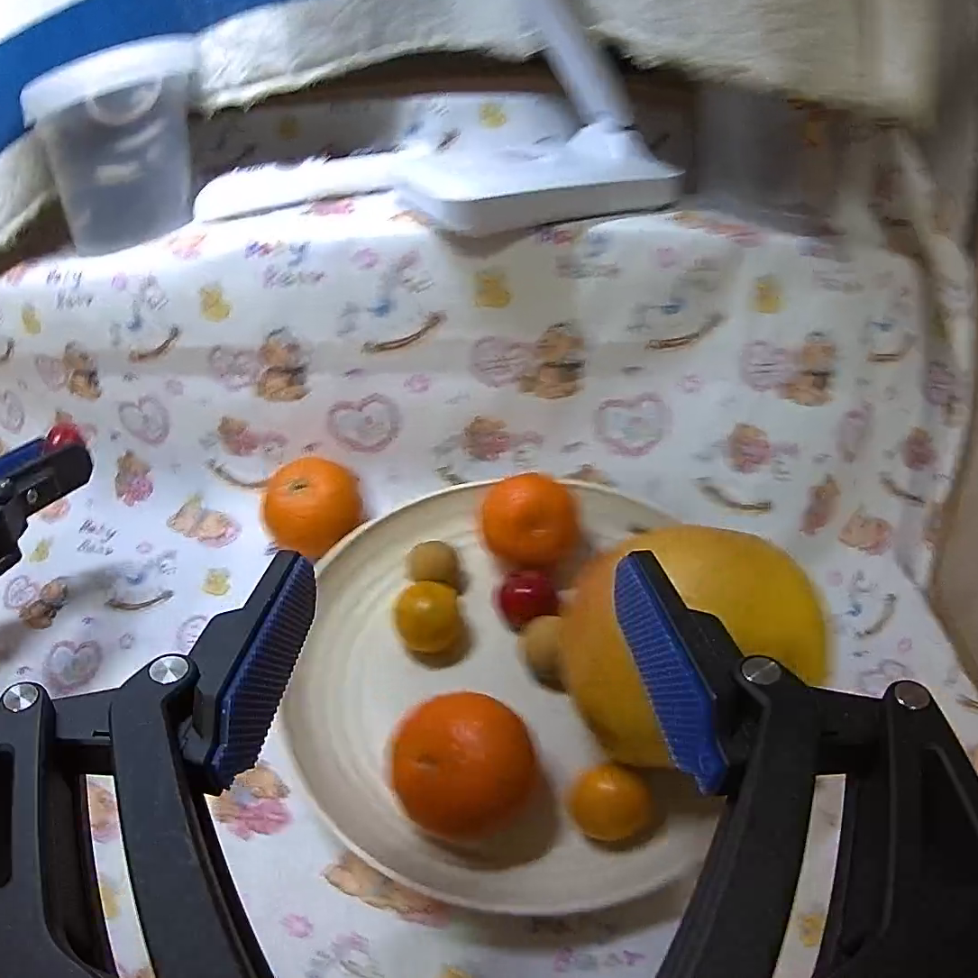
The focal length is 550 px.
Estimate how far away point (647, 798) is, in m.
0.14
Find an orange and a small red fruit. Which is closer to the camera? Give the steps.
Orange: pixel (463, 755), depth ≈ 13.8 cm
Small red fruit: pixel (528, 593), depth ≈ 21.4 cm
Compare the depths: 13.8 < 21.4
Closer: orange
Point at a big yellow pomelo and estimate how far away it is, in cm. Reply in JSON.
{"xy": [734, 577], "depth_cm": 13.4}
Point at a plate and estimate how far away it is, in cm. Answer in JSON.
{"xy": [353, 682], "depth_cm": 19.9}
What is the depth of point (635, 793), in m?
0.14
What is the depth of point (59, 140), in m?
0.20
